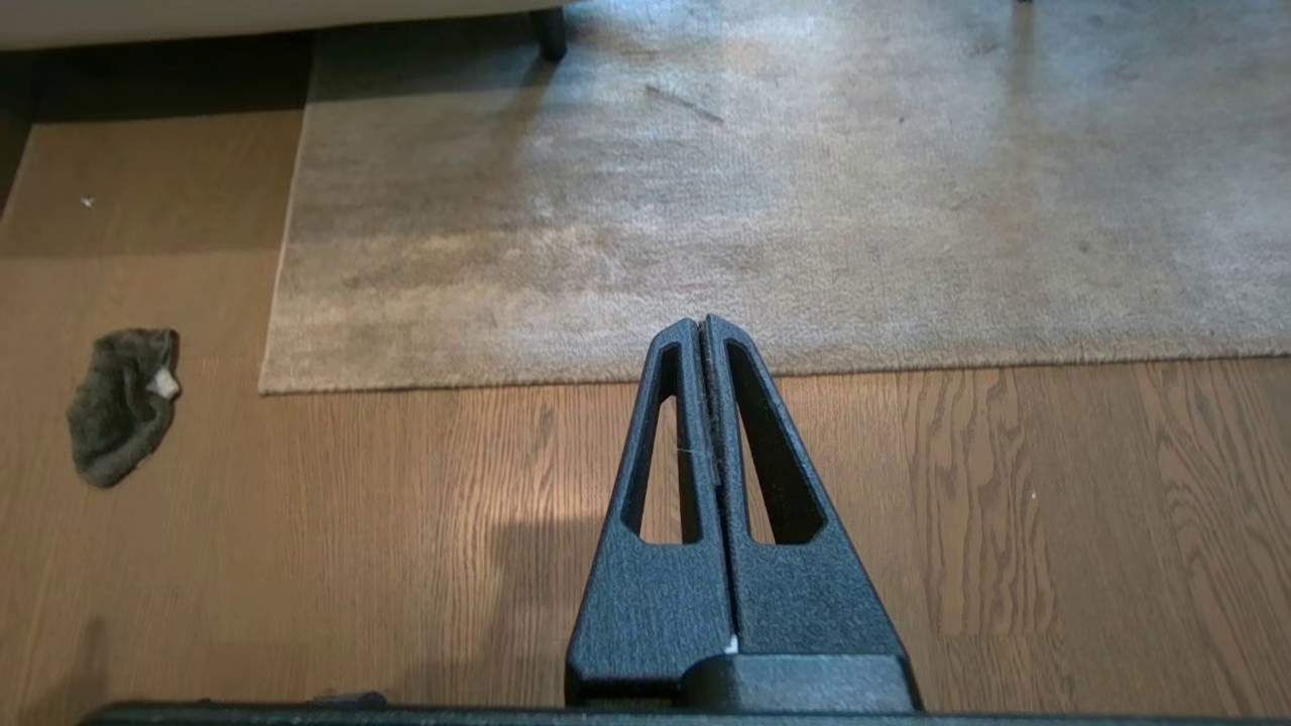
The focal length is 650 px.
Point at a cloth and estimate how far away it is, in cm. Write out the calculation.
Pixel: (122, 400)
Edge pixels: (92, 484), (153, 328)
Span in the image = √((153 - 92)² + (484 - 328)²) = 168 px
Physical span ≈ 19.0 cm
Distance from the camera = focal length · physical span / span in the image = 650 · 19.0 / 168 = 73.5 cm
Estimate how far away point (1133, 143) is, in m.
0.768
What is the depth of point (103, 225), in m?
0.843
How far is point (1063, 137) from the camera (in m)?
0.774
